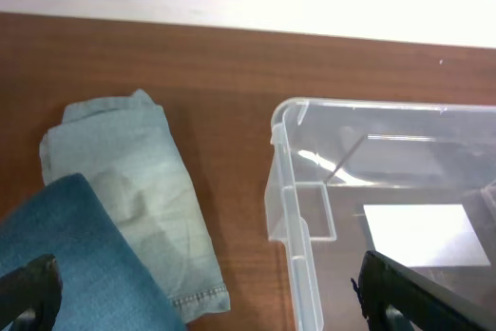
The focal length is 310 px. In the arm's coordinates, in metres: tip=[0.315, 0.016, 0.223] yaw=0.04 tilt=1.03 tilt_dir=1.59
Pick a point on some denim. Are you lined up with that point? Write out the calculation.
Denim: pixel (61, 225)
Spot straight below the gripper: (199, 329)
Gap right in the image ≈ -0.112 m
Gap up in the image ≈ 0.064 m
Image right, in the arm's axes = (cos(yaw), sin(yaw)) = (cos(0.04), sin(0.04)) = (0.999, 0.040)
Image up, in the arm's axes = (-sin(yaw), cos(yaw)) = (-0.040, 0.999)
Move = gap right × image right + gap up × image up = -0.112 × (0.999, 0.040) + 0.064 × (-0.040, 0.999) = (-0.114, 0.059) m
Goal = tip + move = (0.315, 0.016) + (-0.114, 0.059) = (0.201, 0.075) m
Length of the move = √((-0.114)² + 0.059²) = 0.128 m
Lined up (within 0.02 m)? 0.128 ≥ 0.02, so no
